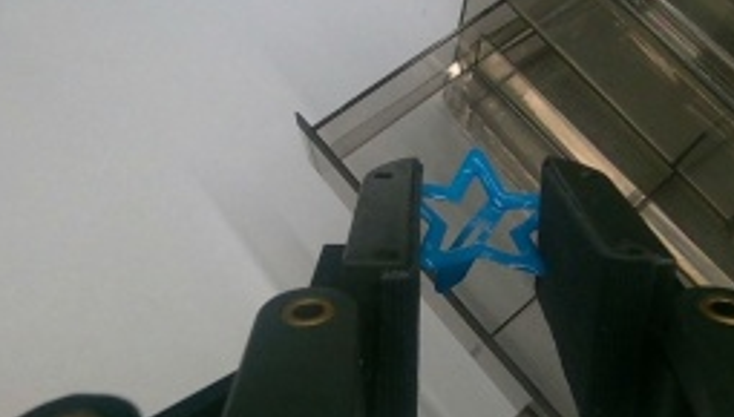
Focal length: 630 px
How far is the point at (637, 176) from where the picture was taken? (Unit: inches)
6.9in

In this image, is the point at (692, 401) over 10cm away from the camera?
no

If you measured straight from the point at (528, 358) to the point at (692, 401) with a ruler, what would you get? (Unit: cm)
15.2cm

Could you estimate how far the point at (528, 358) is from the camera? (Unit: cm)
20.9cm

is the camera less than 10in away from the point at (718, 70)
yes

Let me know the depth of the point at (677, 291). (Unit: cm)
7.0cm

